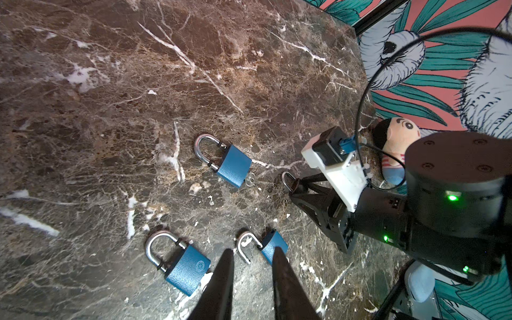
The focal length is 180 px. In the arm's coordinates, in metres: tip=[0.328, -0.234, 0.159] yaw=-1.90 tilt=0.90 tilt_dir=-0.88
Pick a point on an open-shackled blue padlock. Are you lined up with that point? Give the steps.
Open-shackled blue padlock: pixel (270, 239)
Where the gripper would land if lowered straight down: (180, 230)
Error right in the picture ≈ 0.123 m
Error up in the picture ≈ -0.018 m
Picture right, in the arm's axes = (cos(yaw), sin(yaw)) = (cos(-1.90), sin(-1.90)) = (-0.323, -0.946)
Picture up, in the arm's axes = (-sin(yaw), cos(yaw)) = (0.946, -0.323)
Move = error right × picture right + error up × picture up = 0.123 × (-0.323, -0.946) + (-0.018) × (0.946, -0.323) = (-0.057, -0.111) m
Goal = tip + move = (0.328, -0.234) + (-0.057, -0.111) = (0.271, -0.345) m
Distance to move = √((-0.057)² + (-0.111)²) = 0.125 m
Lined up (within 0.02 m)? 0.125 ≥ 0.02, so no
